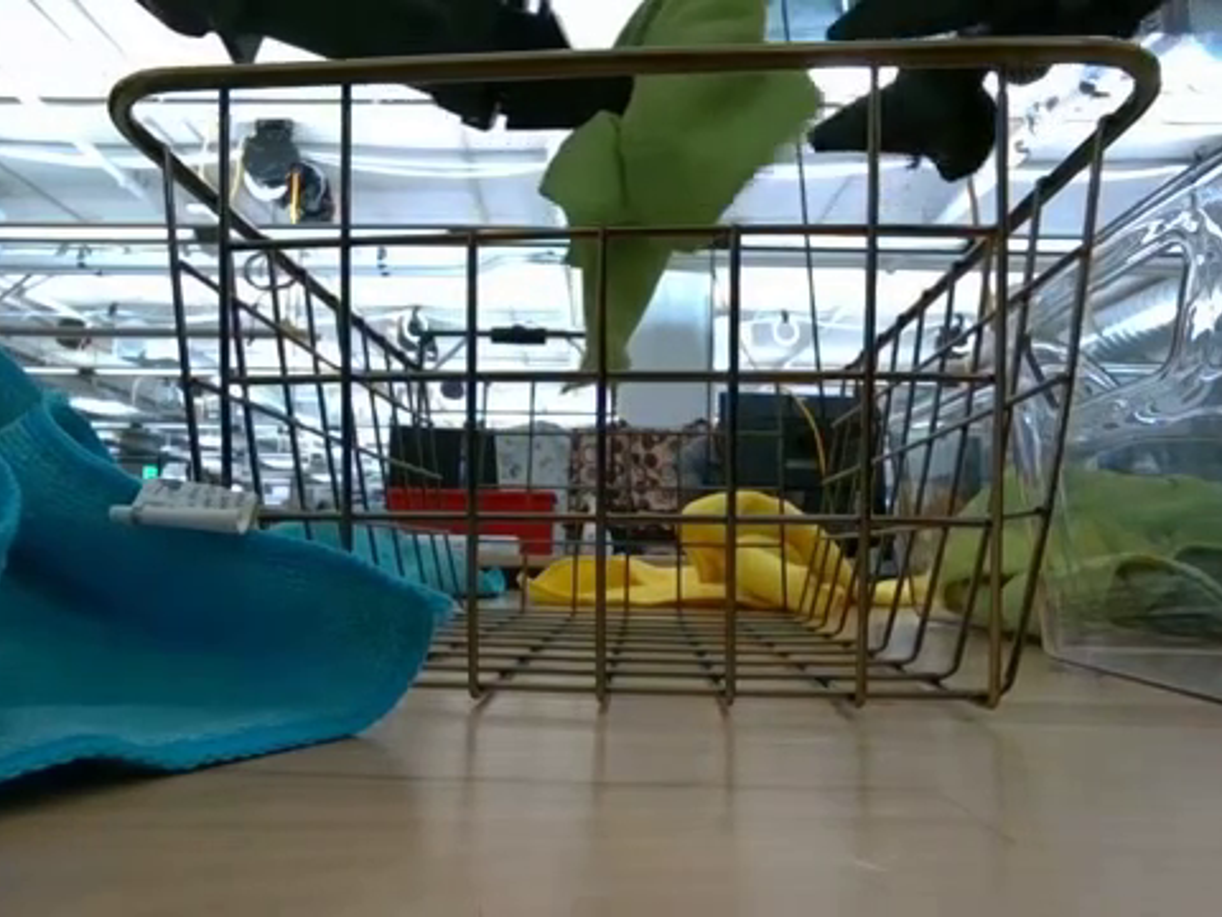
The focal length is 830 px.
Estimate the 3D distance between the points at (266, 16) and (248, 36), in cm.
1.5
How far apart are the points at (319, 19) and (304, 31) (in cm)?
1.2
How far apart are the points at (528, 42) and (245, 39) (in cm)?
14.1
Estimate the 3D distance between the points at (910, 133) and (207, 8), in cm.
34.2
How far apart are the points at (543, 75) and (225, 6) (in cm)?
15.0
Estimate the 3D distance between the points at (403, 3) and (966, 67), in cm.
27.0
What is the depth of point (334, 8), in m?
0.386
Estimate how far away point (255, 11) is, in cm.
39.5
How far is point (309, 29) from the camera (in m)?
0.396
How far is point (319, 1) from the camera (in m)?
0.385
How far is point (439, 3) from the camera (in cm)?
32.7
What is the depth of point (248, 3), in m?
0.392
